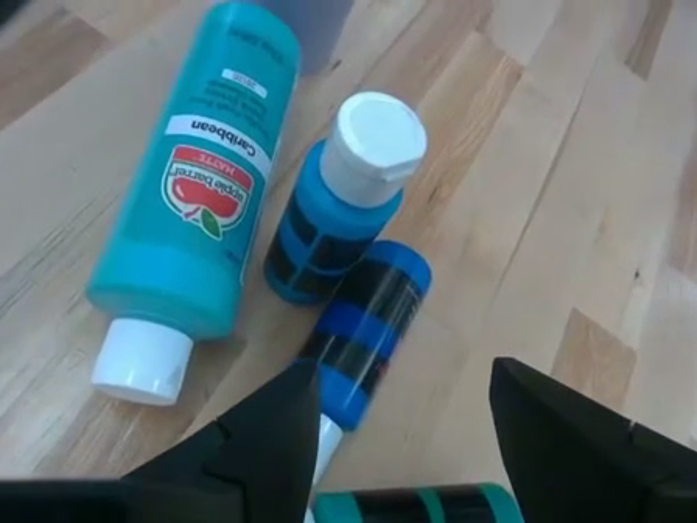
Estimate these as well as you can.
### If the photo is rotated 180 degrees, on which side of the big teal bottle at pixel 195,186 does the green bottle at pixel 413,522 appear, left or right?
Left

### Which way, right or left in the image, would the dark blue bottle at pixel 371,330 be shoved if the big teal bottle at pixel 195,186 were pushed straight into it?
Right

